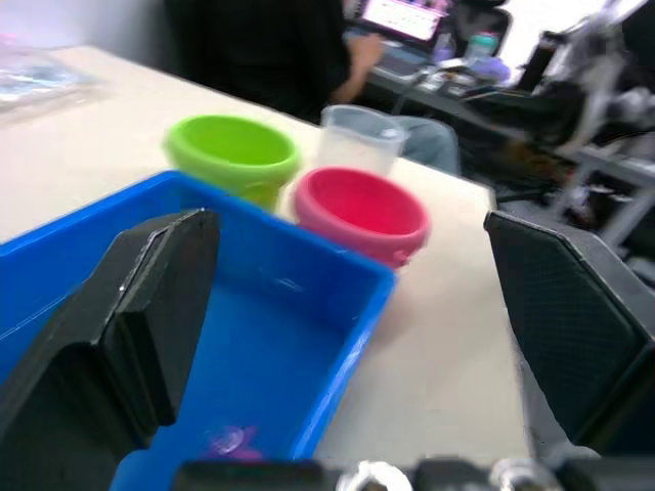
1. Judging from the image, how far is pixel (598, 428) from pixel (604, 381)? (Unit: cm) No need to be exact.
1 cm.
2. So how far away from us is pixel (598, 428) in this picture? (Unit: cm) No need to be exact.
6 cm.
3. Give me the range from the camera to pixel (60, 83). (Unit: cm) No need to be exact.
57 cm.
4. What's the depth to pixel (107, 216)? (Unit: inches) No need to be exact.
10 in.
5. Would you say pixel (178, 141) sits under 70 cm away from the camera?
Yes.
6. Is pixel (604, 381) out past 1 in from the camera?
Yes.
